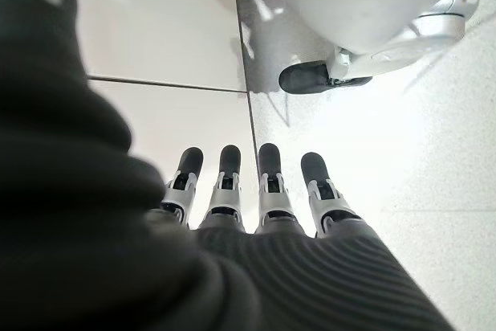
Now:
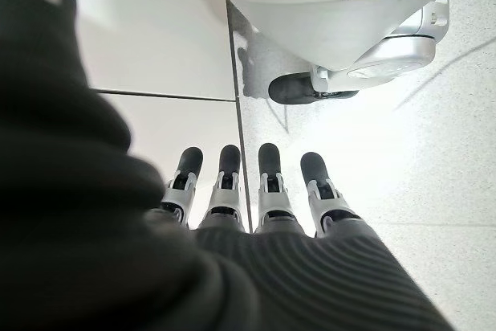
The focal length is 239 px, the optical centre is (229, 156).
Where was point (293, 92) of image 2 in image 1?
[305, 81]
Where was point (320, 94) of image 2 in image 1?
[333, 82]
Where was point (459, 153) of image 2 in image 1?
[476, 138]
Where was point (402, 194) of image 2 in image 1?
[418, 182]
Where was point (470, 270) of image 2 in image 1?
[488, 255]
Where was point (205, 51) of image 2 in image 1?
[216, 41]
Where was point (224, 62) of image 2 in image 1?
[234, 53]
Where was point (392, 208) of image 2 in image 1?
[408, 196]
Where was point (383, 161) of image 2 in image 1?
[398, 148]
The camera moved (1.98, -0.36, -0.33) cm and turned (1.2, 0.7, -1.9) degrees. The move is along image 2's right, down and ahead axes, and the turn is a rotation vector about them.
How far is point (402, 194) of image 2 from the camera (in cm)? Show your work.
Match in image 1: (418, 182)
Lens distortion: small
Without the rotation = (418, 182) rotated by (-1.2, -0.7, 1.9) degrees = (413, 193)
Shift in x = 413 − 402 = 11 px
Pixels from centre = 413 − 229 = 184 px
Depth = (focal length × move right − pixels from centre × move ahead) / shift = (239 × 1.98 − 184 × (-0.33)) / 11 = (473.22 − (-60.72)) / 11 = 533.94 / 11 = 48.5 cm
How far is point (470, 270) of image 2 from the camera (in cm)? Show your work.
Match in image 1: (488, 255)
Lens distortion: too large to triangulate
Estimated depth ≈ 46.9 cm
